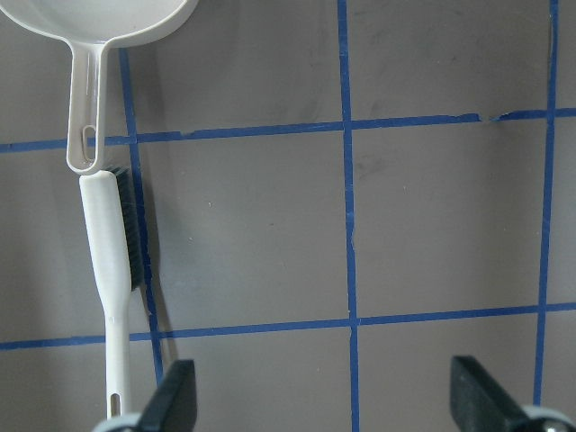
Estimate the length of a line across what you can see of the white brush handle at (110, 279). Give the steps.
Physical size ≈ 25.3 cm
Endpoints: (98, 172), (127, 412)
Size in pixels = sqrt((127 - 98)^2 + (412 - 172)^2) = 242 px
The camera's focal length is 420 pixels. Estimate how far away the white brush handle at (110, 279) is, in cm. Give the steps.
Depth = focal length * physical size / size in pixels = 420 * 25.3 / 242 = 43.9 cm
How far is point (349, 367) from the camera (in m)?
0.527
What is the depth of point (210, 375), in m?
0.524
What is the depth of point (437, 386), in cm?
53.5
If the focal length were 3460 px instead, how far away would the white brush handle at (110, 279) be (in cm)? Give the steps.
Depth = focal length * physical size / size in pixels = 3460 * 25.3 / 242 = 361.7 cm
